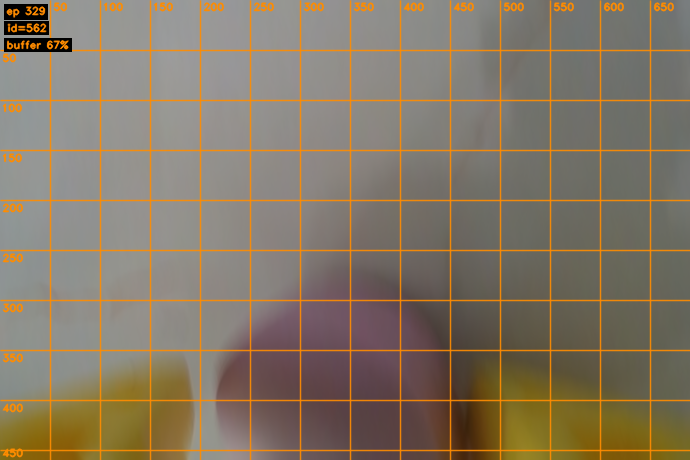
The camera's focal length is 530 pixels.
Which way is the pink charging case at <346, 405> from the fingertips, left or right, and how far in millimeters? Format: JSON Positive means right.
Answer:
{"right_mm": 3}
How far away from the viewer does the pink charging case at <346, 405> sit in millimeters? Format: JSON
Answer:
{"value_mm": 83}
